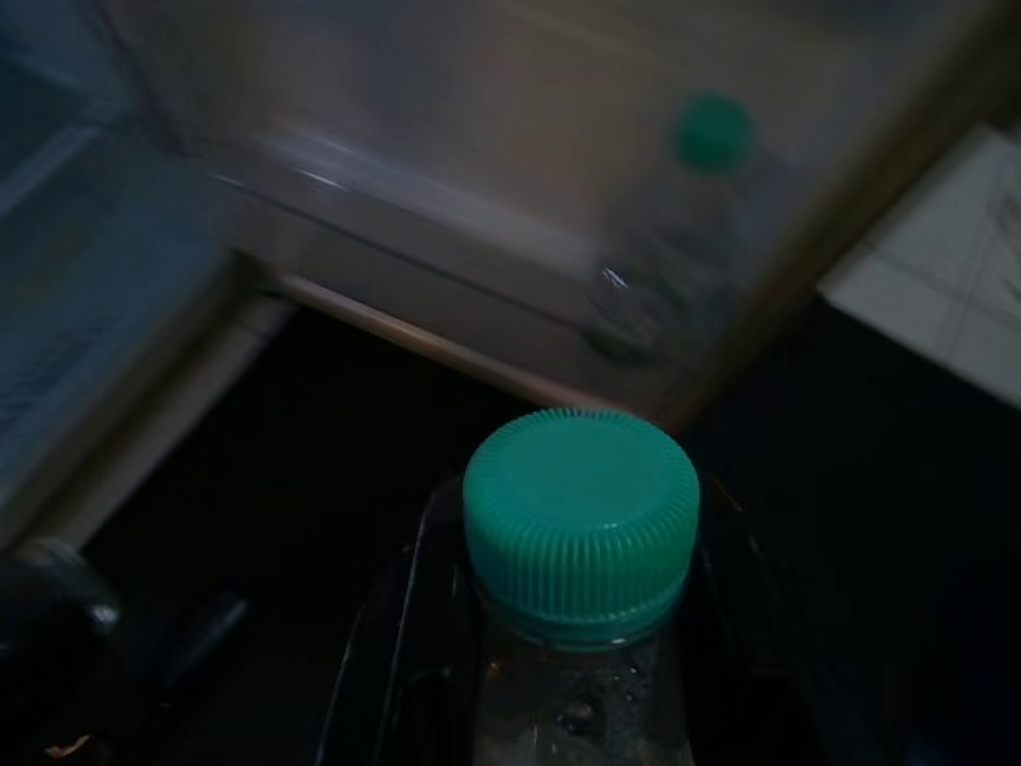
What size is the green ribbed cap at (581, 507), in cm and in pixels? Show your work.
Real size ≈ 2.6 cm
Endpoints: (581, 410), (581, 647)
Size in the image = 647 - 410 = 237 px
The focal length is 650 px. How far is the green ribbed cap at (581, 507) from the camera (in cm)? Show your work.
Distance = focal length · real size / size in the image = 650 · 2.6 / 237 = 7.1 cm
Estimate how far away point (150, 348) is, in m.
0.703
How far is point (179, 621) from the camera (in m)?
0.624
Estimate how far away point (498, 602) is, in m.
0.072
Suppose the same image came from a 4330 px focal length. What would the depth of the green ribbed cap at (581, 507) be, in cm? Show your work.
Distance = focal length · real size / size in the image = 4330 · 2.6 / 237 = 47.5 cm
